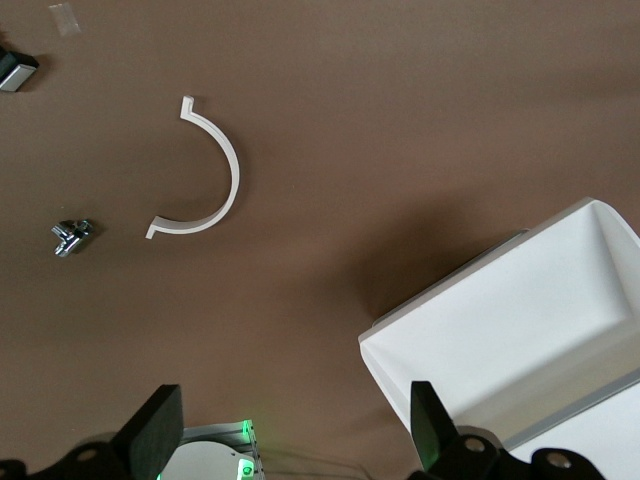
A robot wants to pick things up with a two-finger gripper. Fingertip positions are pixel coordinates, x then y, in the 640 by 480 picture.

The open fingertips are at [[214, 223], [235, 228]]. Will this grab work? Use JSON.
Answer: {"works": false, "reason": "finger_hits_object"}

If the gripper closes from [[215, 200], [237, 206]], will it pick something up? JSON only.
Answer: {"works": true}

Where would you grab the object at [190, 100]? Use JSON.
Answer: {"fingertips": [[221, 190], [242, 198]]}

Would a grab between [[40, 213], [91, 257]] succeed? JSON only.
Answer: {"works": true}

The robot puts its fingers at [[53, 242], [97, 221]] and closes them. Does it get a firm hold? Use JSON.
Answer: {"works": false, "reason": "slips"}

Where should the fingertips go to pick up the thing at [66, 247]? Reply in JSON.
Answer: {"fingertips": [[52, 217], [88, 246]]}

